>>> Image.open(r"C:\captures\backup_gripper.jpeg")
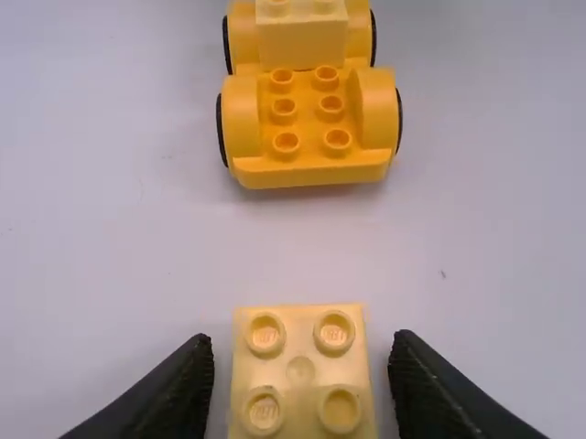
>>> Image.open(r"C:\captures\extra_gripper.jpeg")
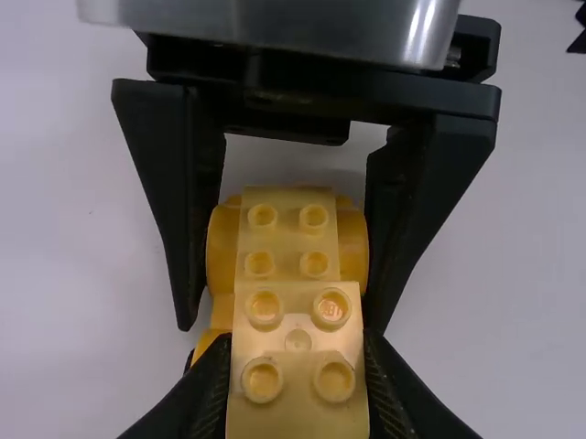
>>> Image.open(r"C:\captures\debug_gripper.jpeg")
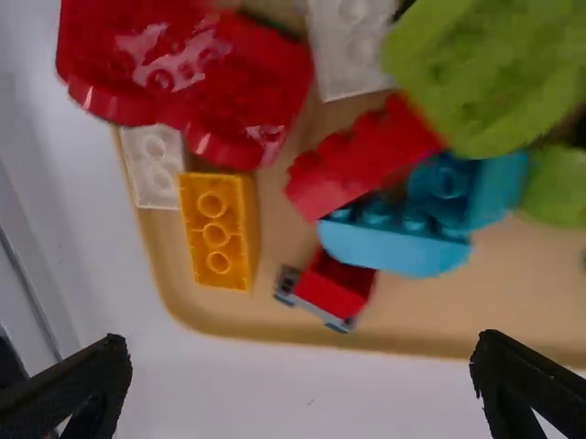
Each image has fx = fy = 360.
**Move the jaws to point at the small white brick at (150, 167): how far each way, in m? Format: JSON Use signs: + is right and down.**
{"right_m": -0.078, "down_m": -0.018}

